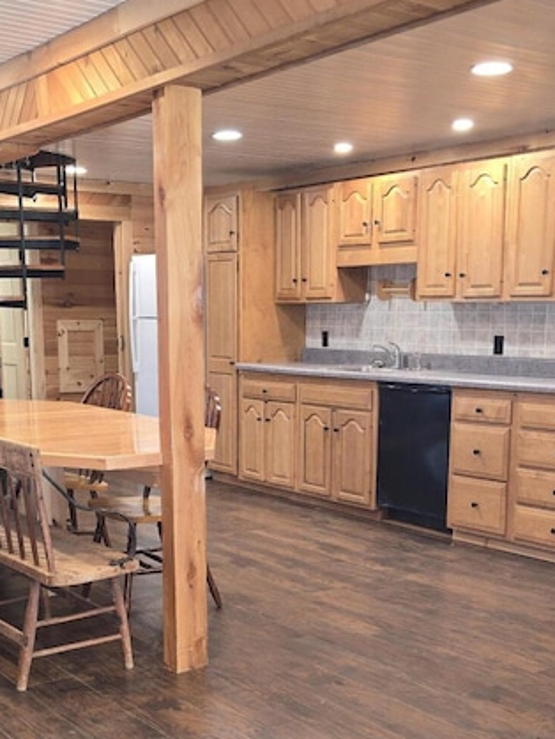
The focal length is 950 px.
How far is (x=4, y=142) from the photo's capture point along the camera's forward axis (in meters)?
4.41

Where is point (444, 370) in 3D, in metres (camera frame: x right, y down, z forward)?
(1.08, 0.02, 6.34)

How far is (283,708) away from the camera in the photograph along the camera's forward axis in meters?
3.07

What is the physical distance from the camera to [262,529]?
573 centimetres

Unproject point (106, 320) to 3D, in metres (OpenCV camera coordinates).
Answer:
(-1.62, -0.44, 9.12)

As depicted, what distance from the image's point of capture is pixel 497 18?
3486 mm

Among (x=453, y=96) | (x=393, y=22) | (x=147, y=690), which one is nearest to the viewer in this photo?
(x=393, y=22)

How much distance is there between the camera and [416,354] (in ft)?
21.6

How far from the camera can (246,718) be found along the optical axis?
2.98 meters

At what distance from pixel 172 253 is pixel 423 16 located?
3.96 feet

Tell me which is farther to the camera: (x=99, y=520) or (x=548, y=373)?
(x=548, y=373)

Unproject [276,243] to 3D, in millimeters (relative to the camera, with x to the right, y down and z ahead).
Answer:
(-14, -912, 7308)

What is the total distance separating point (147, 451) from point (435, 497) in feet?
8.57

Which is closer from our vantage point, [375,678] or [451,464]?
[375,678]

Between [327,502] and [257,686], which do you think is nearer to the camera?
[257,686]

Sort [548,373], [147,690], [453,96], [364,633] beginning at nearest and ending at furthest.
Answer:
[147,690] → [364,633] → [453,96] → [548,373]

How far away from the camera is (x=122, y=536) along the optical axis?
5401mm

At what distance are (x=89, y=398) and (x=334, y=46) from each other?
10.4 ft

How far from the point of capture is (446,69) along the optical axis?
4174 mm

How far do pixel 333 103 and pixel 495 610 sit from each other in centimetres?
255

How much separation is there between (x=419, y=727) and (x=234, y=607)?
1.38m

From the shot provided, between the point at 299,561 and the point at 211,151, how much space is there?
9.24 feet

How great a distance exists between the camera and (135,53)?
3471 millimetres
